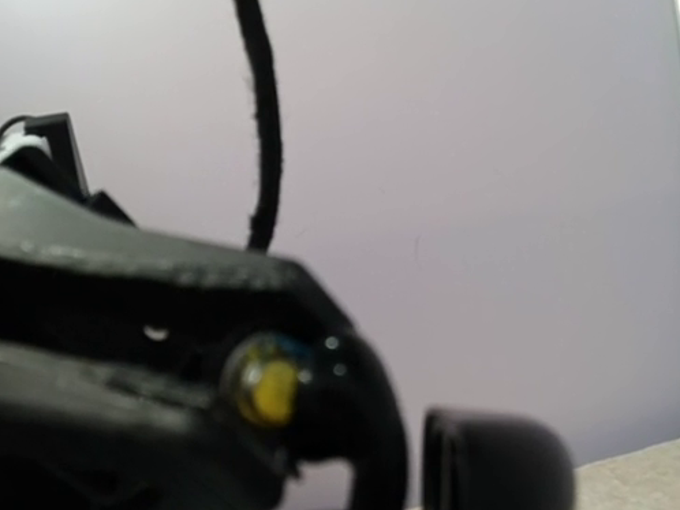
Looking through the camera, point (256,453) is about seven centimetres away.
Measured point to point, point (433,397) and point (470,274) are fifteen centimetres apart.
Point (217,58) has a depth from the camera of seventy-four centimetres.
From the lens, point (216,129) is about seventy-five centimetres away.
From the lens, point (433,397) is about eighty-two centimetres away.
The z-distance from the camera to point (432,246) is eighty centimetres.
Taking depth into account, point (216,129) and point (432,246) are twenty-eight centimetres apart.
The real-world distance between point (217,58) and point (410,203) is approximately twenty-seven centimetres.
